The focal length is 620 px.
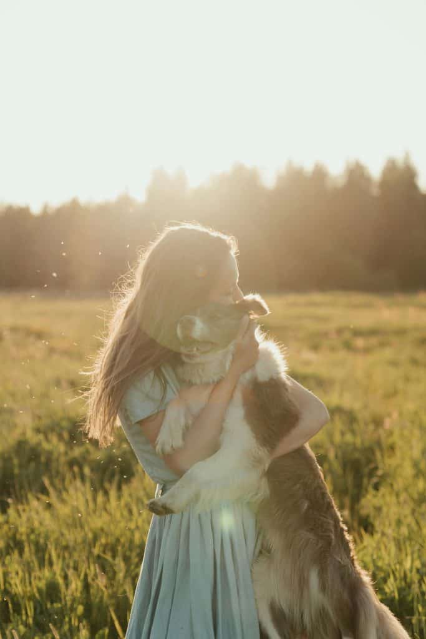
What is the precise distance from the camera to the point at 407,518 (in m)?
4.81

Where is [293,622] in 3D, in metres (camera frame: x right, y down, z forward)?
(0.35, 1.31, 2.71)

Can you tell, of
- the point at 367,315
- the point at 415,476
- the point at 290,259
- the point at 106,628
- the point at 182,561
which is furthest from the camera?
the point at 290,259

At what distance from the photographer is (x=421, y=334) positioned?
18578 millimetres

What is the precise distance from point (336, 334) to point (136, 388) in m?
16.6

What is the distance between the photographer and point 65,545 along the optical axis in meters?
4.61

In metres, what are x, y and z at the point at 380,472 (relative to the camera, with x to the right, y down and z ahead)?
(1.73, 1.58, 6.43)

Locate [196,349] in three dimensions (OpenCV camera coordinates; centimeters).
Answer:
(-8, 15, 312)

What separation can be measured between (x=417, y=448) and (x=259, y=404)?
3.98 metres

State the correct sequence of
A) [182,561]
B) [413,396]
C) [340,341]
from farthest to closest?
[340,341]
[413,396]
[182,561]

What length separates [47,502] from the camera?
18.2ft

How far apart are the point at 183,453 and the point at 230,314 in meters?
0.76

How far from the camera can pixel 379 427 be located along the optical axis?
8.09 metres

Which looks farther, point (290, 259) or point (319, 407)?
point (290, 259)

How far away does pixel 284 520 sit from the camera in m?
2.82

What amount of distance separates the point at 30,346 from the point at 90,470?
9.72 meters

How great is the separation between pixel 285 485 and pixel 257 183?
5897 centimetres

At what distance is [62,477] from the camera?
6492 mm

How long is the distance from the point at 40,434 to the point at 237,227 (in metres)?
50.6

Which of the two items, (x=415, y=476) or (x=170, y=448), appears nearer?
(x=170, y=448)

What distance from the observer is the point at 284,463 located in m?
3.00

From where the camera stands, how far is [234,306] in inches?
121

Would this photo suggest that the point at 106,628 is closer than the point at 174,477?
No
